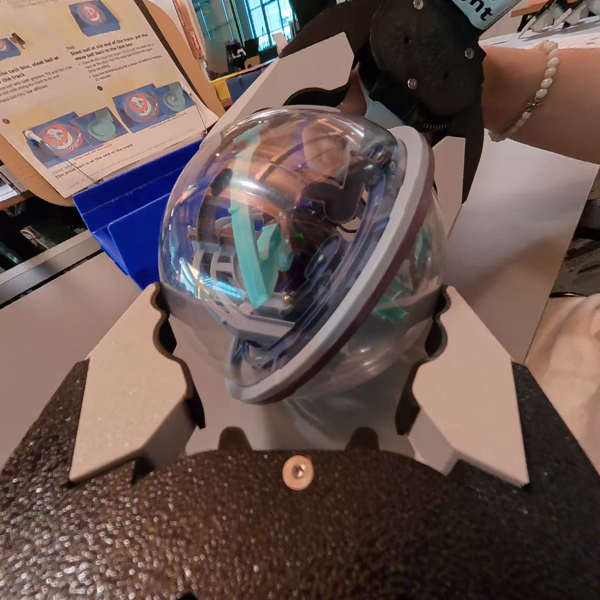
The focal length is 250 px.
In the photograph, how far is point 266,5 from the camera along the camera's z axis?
4679 mm

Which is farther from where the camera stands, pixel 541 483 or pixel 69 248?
pixel 69 248

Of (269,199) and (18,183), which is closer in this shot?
(269,199)

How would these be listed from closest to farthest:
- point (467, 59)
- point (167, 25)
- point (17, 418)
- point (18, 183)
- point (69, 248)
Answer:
1. point (467, 59)
2. point (17, 418)
3. point (167, 25)
4. point (69, 248)
5. point (18, 183)

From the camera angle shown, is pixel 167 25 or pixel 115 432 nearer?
pixel 115 432

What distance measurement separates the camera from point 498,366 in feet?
0.257

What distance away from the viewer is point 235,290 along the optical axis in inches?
3.61

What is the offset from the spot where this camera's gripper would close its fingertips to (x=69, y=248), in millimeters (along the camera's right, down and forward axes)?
(-463, -88, 353)

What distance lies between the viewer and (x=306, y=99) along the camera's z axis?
14.5 centimetres

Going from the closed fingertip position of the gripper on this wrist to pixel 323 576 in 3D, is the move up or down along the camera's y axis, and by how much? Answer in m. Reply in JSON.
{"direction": "down", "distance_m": 0.056}

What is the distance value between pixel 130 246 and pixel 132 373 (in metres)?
0.223

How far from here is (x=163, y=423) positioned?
6.2 centimetres

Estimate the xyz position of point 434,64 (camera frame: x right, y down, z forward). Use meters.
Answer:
(0.078, -0.137, 0.146)

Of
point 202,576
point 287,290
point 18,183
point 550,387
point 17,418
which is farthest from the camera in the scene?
point 18,183

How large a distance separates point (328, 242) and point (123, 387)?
79 millimetres

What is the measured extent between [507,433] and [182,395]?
83mm

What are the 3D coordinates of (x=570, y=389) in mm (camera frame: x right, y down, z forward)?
(200, 66, 186)

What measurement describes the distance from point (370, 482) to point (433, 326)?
2.61 inches

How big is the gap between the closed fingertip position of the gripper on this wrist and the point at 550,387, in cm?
21.2

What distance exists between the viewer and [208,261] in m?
0.097

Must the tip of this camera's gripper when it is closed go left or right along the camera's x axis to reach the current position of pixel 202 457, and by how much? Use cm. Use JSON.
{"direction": "left", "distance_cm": 2.0}

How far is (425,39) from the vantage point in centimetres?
14.4

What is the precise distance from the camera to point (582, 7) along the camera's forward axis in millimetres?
957

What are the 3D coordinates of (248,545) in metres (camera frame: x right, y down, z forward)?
(-0.008, 0.040, 0.041)

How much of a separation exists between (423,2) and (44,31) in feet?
1.711

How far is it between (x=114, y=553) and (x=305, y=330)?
0.063m

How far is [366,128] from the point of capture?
10.5 centimetres
